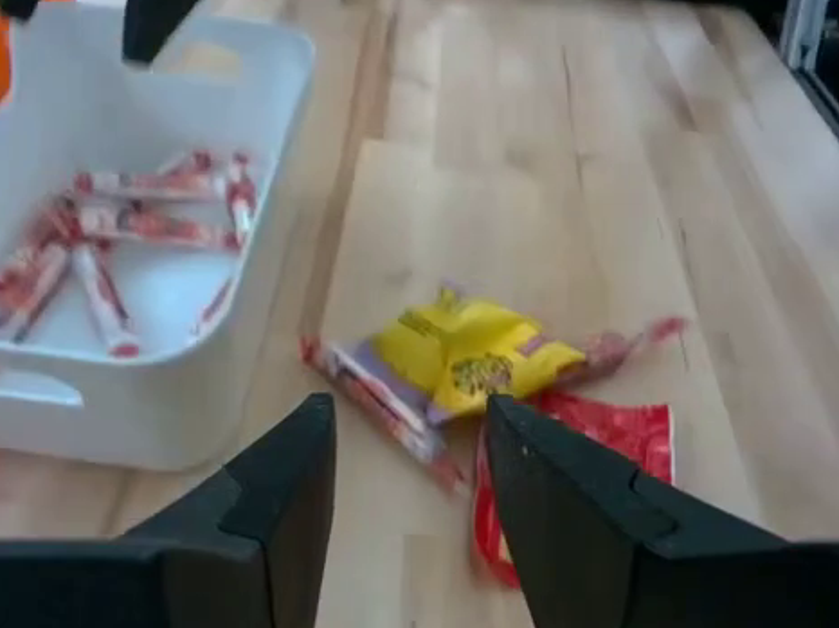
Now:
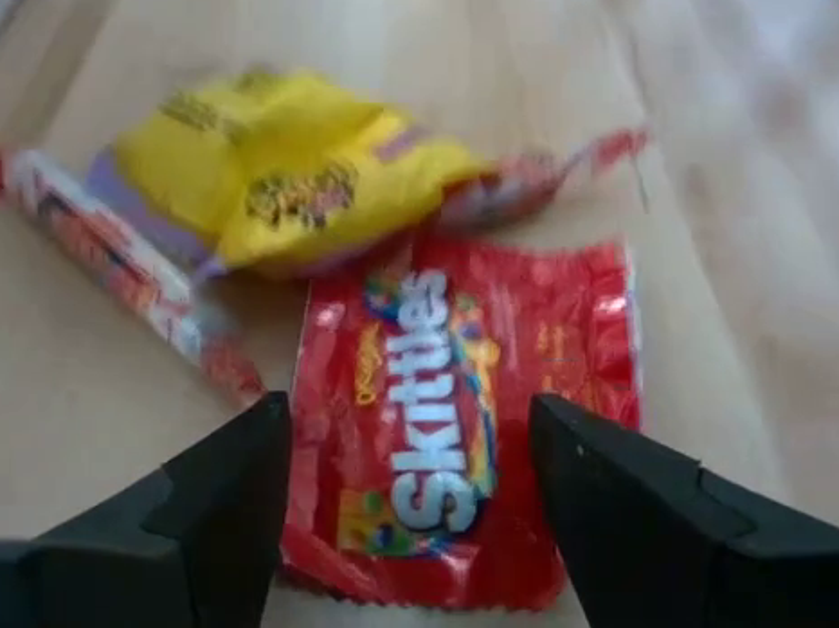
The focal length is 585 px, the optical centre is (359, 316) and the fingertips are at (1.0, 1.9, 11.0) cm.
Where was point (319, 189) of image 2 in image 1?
[493, 374]
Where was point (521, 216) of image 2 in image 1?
[603, 376]
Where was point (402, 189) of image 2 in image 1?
[536, 374]
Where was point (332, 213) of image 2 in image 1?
[500, 388]
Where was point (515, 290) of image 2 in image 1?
[601, 429]
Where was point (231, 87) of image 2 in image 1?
[439, 309]
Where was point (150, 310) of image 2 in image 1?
[402, 435]
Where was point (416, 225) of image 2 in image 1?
[541, 387]
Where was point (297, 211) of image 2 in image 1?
[483, 387]
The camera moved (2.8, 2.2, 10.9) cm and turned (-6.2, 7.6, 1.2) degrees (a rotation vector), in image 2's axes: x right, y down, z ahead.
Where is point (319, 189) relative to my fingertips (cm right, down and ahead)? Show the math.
Match in image 1: (493, 374)
Lens distortion: small
Without the rotation = (493, 374) rotated by (6.2, -7.6, -1.2) degrees = (413, 308)
Disparity in y = 308 - 189 = 119 px
Pixels from centre = 308 - 316 = -8 px
Depth = (focal length * move down - pixels from centre * move ahead) / disparity = (585 * 2.2 - (-8) * 10.9) / 119 = (1287 - (-87.2)) / 119 = 1374.2 / 119 = 11.5 cm
Right of the camera = (x - centre x) * depth / focal length = (319 - 359) * 11.5 / 585 = -0.8 cm
Down from the camera = (y - centre y) * depth / focal length = (189 - 316) * 11.5 / 585 = -2.5 cm
Offset = (right, down, depth) - fingertips = (-0.8, -2.5, 11.5) - (1.0, 1.9, 11.0) = (-1.8, -4.4, 0.5) cm
If I closed now, would that point be between the fingertips? no
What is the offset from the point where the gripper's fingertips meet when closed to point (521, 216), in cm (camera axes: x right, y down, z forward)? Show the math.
Match in image 1: (603, 376)
Lens distortion: small
Without the rotation = (603, 376) rotated by (6.2, -7.6, -1.2) degrees = (516, 307)
Disparity in y = 307 - 216 = 91 px
Pixels from centre = 307 - 316 = -9 px
Depth = (focal length * move down - pixels from centre * move ahead) / disparity = (585 * 2.2 - (-9) * 10.9) / 91 = (1287 - (-98.1)) / 91 = 1385.1 / 91 = 15.2 cm
Right of the camera = (x - centre x) * depth / focal length = (521 - 359) * 15.2 / 585 = 4.2 cm
Down from the camera = (y - centre y) * depth / focal length = (216 - 316) * 15.2 / 585 = -2.6 cm
Offset = (right, down, depth) - fingertips = (4.2, -2.6, 15.2) - (1.0, 1.9, 11.0) = (3.2, -4.5, 4.2) cm
If I closed now, would that point be between the fingertips? no
